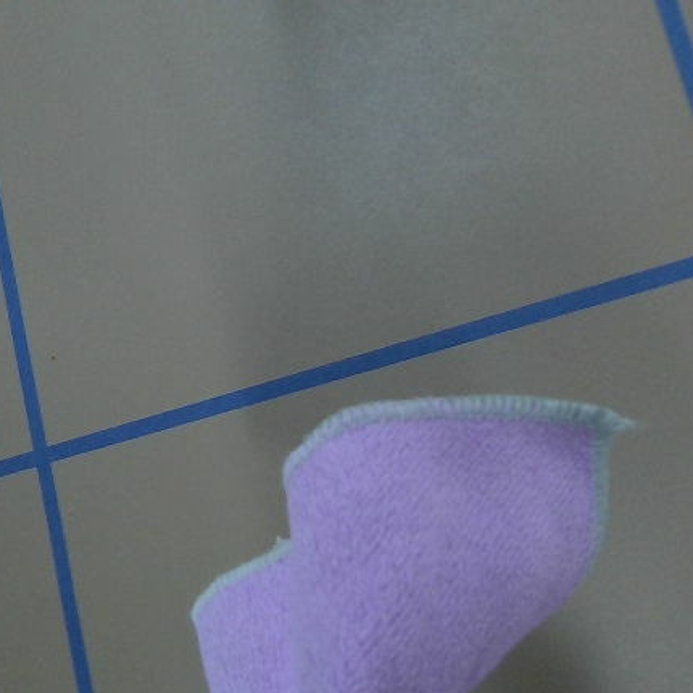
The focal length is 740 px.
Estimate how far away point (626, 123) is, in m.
0.380
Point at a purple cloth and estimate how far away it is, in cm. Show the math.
Position in the image: (445, 514)
Edges: (289, 514), (513, 645)
Span in the image = √((513 − 289)² + (645 − 514)²) = 259 px
Physical span ≈ 6.2 cm
Depth = focal length × physical span ÷ span in the image = 740 × 6.2 ÷ 259 = 17.7 cm
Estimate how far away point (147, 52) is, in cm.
45.6
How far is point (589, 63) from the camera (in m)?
0.387
